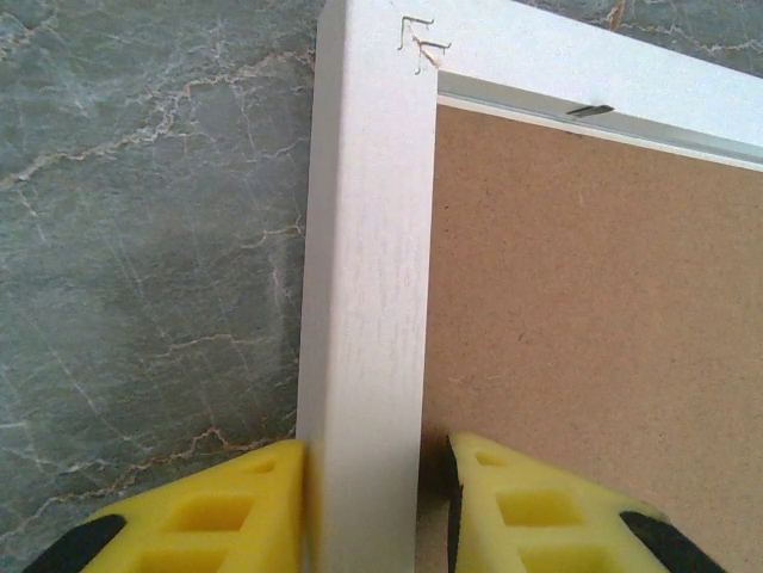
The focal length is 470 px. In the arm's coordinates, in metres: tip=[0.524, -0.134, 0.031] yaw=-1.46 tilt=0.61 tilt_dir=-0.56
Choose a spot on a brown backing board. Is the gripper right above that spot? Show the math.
Brown backing board: pixel (594, 328)
Spot straight below the gripper: (381, 461)
Error right in the picture ≈ 0.059 m
Error up in the picture ≈ 0.024 m
Picture right, in the arm's axes = (cos(yaw), sin(yaw)) = (cos(-1.46), sin(-1.46)) = (0.111, -0.994)
Picture up, in the arm's axes = (-sin(yaw), cos(yaw)) = (0.994, 0.111)
Move = error right × picture right + error up × picture up = 0.059 × (0.111, -0.994) + 0.024 × (0.994, 0.111) = (0.030, -0.056) m
New position = tip + move = (0.524, -0.134) + (0.030, -0.056) = (0.554, -0.190) m
Distance to move = √(0.030² + (-0.056)²) = 0.064 m
Lined up (within 0.02 m)? 0.064 ≥ 0.02, so no
